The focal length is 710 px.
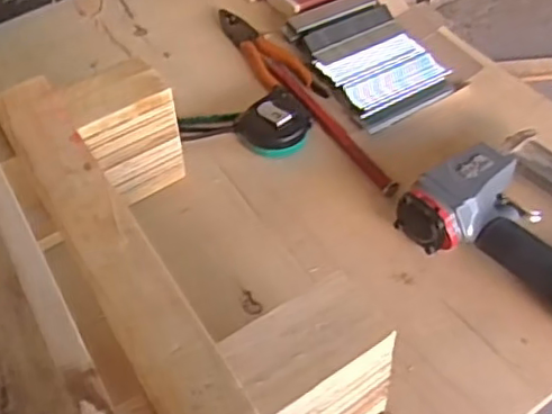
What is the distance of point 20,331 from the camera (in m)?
0.432

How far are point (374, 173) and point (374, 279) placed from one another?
115 millimetres

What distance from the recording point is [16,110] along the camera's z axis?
0.562 metres

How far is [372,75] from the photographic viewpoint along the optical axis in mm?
759

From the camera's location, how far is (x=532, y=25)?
175.1 cm

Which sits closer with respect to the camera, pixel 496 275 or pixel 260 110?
pixel 496 275

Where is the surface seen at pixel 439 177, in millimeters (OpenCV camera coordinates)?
(141, -26, 614)

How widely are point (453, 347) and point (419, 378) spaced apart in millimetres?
43

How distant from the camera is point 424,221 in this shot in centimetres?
60.9

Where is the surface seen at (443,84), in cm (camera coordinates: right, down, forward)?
(17.9, -13.1, 75.5)

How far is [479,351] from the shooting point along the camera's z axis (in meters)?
0.583

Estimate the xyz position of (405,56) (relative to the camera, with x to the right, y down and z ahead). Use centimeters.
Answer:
(14.2, -16.6, 77.5)

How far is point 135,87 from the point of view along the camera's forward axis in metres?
0.606

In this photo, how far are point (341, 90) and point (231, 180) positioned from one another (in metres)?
0.160

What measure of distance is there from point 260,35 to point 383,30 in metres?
0.143

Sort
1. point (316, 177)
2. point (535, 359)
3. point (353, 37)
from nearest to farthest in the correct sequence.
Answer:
1. point (535, 359)
2. point (316, 177)
3. point (353, 37)

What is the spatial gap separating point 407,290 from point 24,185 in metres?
0.329

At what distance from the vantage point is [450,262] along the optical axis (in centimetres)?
63.0

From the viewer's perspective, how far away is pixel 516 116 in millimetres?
737

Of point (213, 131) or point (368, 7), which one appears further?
point (368, 7)

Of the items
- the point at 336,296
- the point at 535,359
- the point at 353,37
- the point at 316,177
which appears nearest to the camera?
the point at 336,296

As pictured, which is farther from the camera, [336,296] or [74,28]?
[74,28]

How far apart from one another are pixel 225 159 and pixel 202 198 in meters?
0.058
